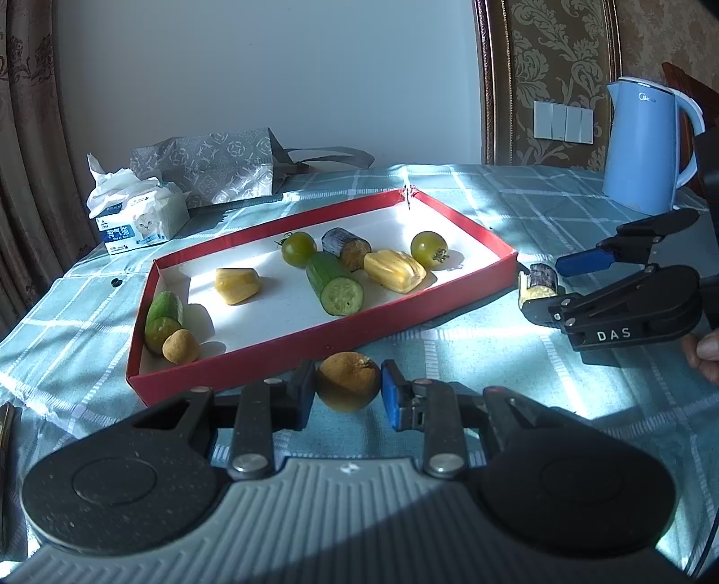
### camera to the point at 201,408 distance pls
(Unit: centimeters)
Roughly 8.3 cm.

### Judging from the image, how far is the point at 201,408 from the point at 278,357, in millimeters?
Roughly 129 mm.

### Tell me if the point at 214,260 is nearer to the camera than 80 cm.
Yes.

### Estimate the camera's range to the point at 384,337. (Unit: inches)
Roughly 9.5 in.

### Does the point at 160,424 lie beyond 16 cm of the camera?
No.

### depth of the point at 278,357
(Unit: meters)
Roughly 0.211 m.

